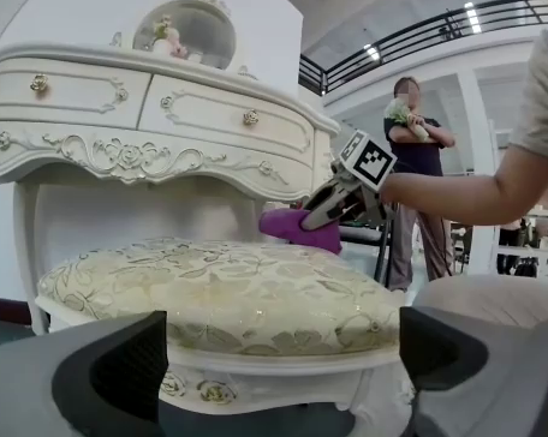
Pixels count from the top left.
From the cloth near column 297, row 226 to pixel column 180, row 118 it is 0.292m.
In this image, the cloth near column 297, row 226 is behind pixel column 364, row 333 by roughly 0.232m.
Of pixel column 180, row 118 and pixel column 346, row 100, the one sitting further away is pixel column 346, row 100.
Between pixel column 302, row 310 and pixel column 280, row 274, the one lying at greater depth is pixel column 280, row 274.
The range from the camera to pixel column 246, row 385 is 0.090m.
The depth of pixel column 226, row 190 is 0.644m.
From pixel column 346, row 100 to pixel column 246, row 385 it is 3.577m.
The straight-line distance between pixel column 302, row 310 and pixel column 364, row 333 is 0.039m.
